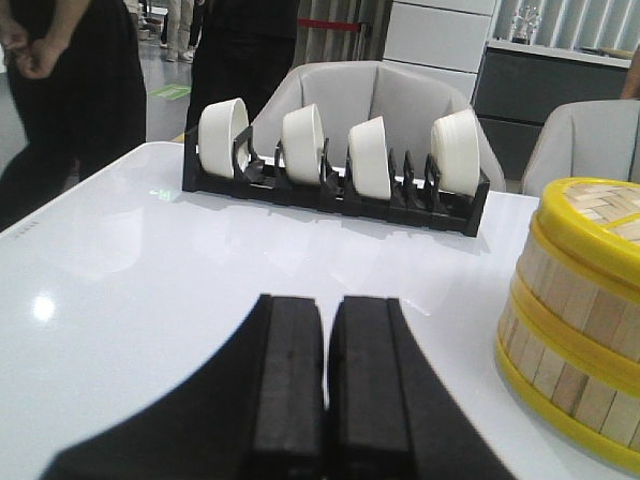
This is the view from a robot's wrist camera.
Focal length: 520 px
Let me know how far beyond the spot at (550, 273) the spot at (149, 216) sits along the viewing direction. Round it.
24 cm.
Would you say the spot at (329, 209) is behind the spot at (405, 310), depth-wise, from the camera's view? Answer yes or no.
Yes.
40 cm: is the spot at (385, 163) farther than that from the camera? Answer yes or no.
Yes.
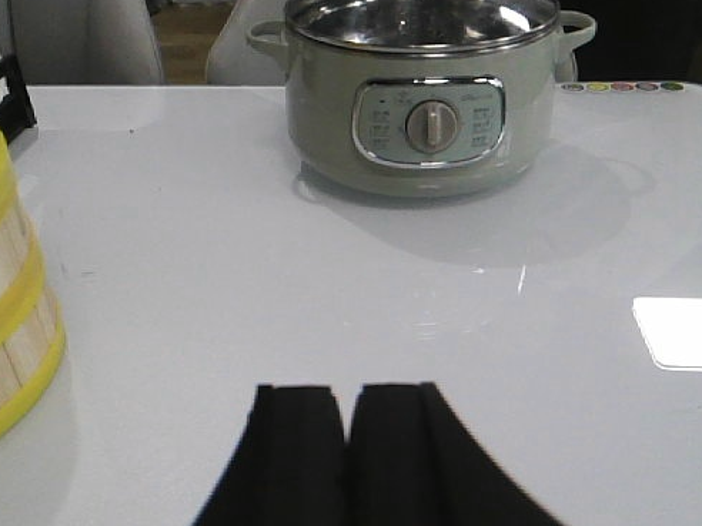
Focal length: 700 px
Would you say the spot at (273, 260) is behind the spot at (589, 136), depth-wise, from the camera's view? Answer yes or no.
No.
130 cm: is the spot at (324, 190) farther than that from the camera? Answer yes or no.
No.
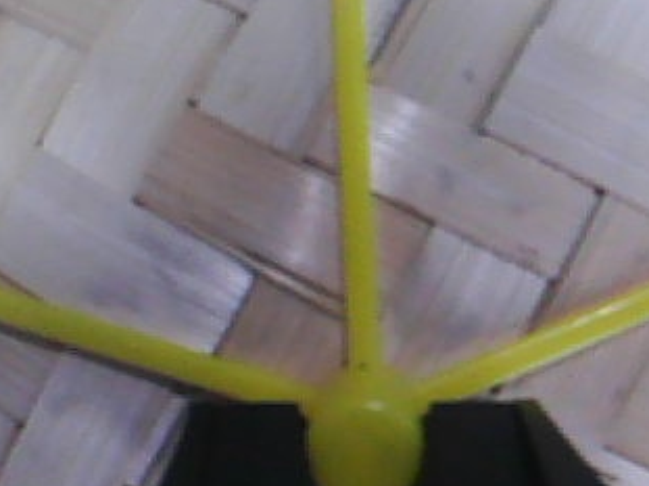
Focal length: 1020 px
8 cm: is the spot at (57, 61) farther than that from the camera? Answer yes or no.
Yes.
